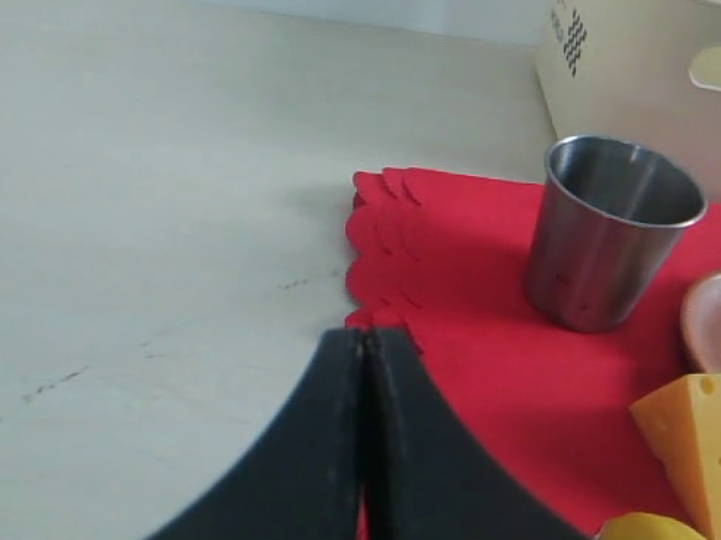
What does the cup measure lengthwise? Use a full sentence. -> In the real world, the longest dimension of the cup is about 9.7 centimeters.
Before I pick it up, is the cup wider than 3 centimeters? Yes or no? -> yes
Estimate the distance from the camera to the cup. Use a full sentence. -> From the viewpoint of this photo, the cup is 32.7 centimeters away.
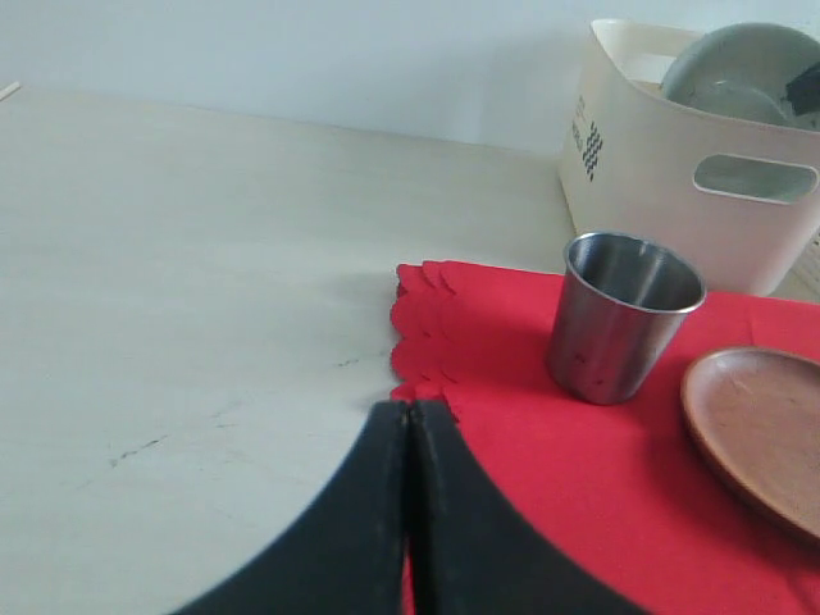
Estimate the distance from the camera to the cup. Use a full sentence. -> From the viewpoint of this photo, the cup is 36.0 centimeters away.
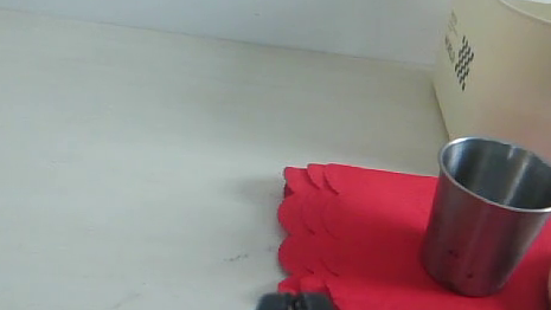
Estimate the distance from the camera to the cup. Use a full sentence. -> From the viewpoint of this photo, the cup is 36.1 centimeters away.
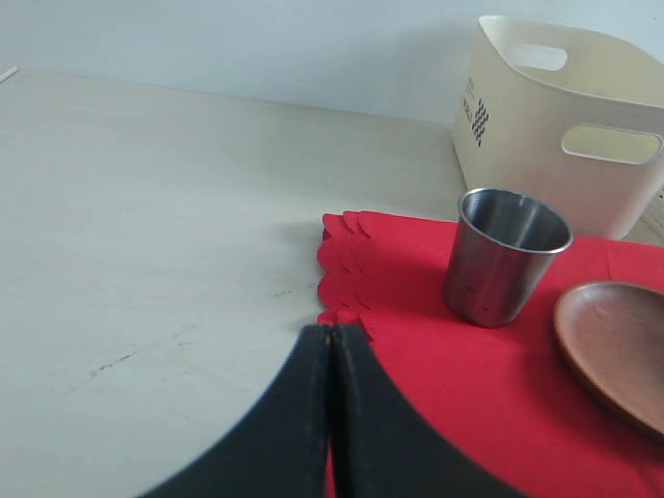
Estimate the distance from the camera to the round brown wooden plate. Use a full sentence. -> From the viewpoint of this photo, the round brown wooden plate is 36.2 centimeters away.
